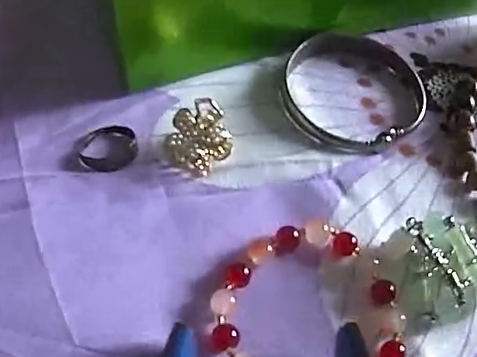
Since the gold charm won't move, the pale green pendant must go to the left in the image to meet it.
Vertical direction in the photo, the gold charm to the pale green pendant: down.
